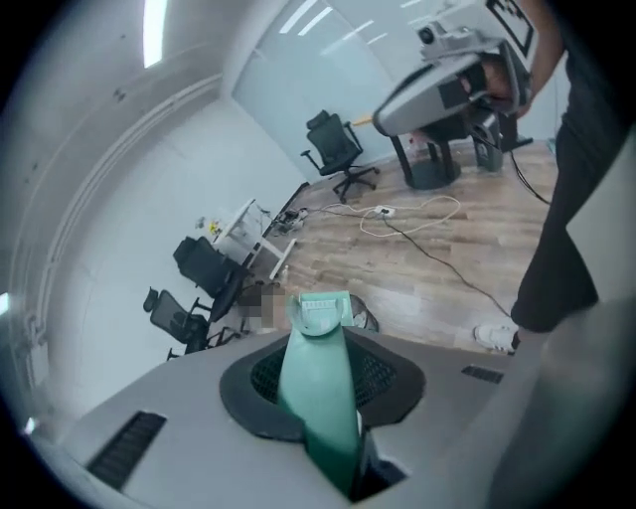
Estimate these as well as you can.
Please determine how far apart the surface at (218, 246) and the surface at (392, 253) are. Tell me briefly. approx 2.49 m
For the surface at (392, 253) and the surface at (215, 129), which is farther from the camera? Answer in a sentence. The surface at (215, 129) lies farther out.
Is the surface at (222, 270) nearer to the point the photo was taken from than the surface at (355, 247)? Nope
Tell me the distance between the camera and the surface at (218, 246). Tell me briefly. Around 2.21 m.
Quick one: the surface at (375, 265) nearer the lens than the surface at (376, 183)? Yep
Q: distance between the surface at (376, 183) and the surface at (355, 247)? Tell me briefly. Just about 0.96 m.
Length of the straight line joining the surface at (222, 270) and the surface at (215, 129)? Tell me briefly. Approximately 2.44 m.
